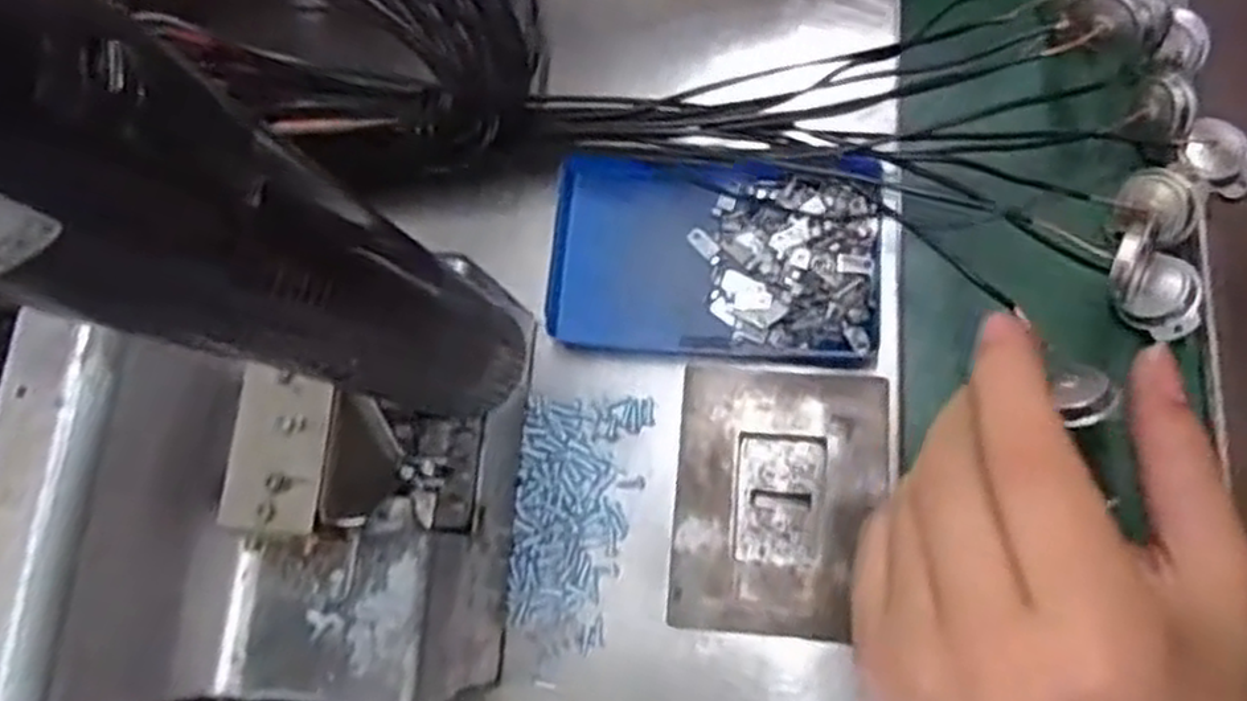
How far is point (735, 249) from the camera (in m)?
0.328
